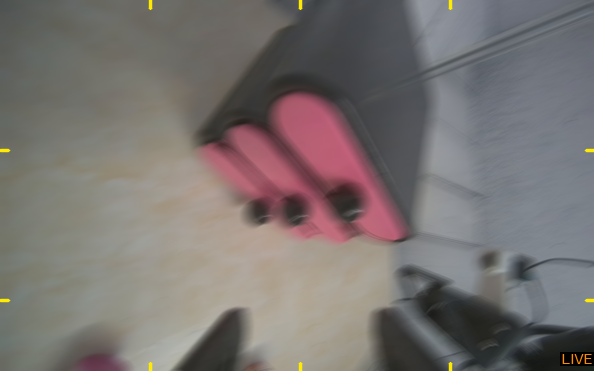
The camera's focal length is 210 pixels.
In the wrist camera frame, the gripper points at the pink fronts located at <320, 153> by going up.
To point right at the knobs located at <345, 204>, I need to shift 3.5 cm to the right and 0.5 cm up.
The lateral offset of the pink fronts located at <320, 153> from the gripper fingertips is 1.4 cm to the right.
